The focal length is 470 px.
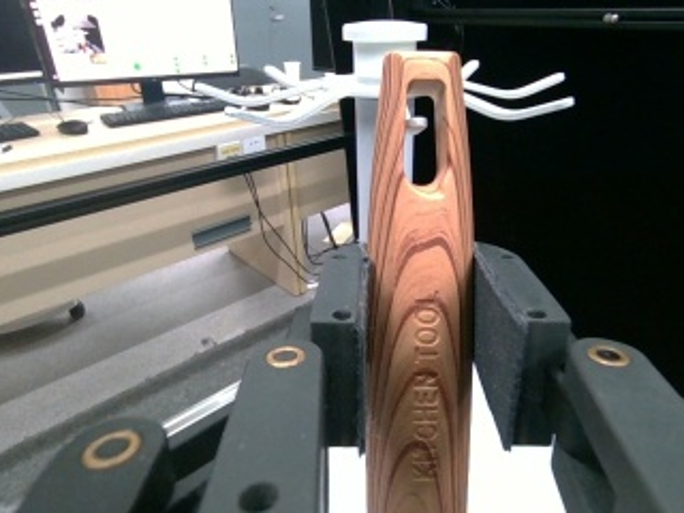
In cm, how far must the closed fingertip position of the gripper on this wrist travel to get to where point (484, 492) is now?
43.4

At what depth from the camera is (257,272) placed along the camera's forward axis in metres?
2.22

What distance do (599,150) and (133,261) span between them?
137.2 centimetres

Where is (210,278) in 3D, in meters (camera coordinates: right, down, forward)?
(-0.605, 0.104, 2.189)

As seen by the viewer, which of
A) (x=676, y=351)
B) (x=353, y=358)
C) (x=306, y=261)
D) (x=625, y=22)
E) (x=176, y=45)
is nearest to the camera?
(x=353, y=358)

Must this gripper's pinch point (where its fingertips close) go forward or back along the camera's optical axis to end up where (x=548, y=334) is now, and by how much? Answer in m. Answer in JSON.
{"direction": "back", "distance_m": 0.039}

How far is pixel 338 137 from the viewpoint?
1.43 metres

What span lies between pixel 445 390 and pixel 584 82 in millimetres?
1103

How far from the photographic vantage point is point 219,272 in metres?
2.24

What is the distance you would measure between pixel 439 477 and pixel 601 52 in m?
1.10

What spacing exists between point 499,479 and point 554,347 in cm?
46.8

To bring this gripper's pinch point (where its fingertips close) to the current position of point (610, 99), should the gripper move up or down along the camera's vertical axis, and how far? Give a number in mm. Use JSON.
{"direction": "up", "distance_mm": 344}

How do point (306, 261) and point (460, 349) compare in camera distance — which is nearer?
point (460, 349)

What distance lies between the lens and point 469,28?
3.798 ft

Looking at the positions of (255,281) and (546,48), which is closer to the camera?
(546,48)

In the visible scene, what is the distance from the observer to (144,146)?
4.524 feet

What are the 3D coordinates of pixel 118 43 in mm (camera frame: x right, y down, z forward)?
(-749, -716, 1599)

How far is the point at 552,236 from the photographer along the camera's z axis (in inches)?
45.85

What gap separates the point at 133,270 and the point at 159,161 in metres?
0.37

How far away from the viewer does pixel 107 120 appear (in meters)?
1.54

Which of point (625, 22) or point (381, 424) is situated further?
point (625, 22)

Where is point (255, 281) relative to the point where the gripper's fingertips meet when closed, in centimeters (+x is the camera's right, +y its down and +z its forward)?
(-41.0, 10.5, 204.4)

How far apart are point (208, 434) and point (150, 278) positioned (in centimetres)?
231.6

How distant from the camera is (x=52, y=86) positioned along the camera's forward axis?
1.54 m

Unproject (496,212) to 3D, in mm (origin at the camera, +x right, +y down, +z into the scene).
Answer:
(436, -123, 1280)

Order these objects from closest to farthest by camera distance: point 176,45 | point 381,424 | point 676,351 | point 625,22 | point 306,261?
1. point 381,424
2. point 625,22
3. point 676,351
4. point 176,45
5. point 306,261

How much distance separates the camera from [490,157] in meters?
1.23
